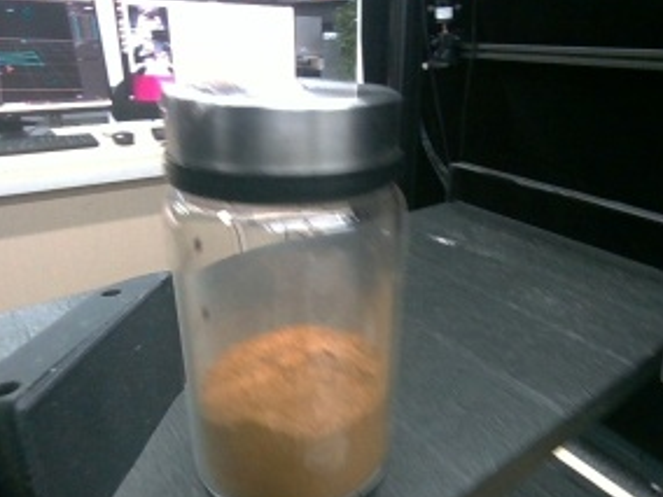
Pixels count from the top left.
I'm wondering how far the point at 87,257 is from the point at 507,68. Answer in m. Roughly is fine. Format: JSON -> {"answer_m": 1.3}
Quick one: the point at 507,68 nearer the lens than the point at 87,92? Format: JSON -> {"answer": true}
Need depth of the point at 87,257 from the camera. Answer in m. Roughly is fine. Format: JSON -> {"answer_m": 1.5}
Could you estimate how far the point at 10,136 is from the camera (m)? Roughly is fine. Format: JSON -> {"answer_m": 1.6}
